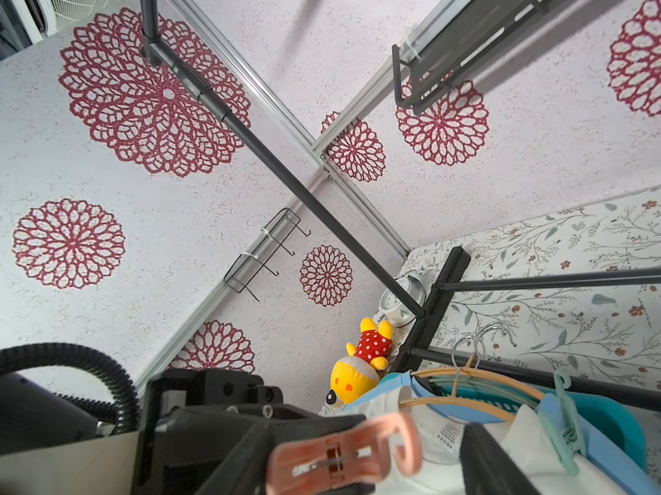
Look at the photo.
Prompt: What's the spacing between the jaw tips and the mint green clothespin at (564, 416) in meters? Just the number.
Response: 0.230

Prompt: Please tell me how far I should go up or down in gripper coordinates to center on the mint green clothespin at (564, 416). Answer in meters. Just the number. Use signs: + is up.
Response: -0.127

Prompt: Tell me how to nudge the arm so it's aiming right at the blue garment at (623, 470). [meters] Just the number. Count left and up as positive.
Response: [-0.179, -0.133]

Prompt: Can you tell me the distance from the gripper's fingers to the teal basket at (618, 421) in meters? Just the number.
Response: 0.277

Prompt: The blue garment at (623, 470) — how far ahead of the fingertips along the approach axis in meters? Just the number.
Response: 0.076

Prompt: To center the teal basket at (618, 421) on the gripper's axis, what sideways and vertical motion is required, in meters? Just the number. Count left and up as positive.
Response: [-0.208, -0.139]

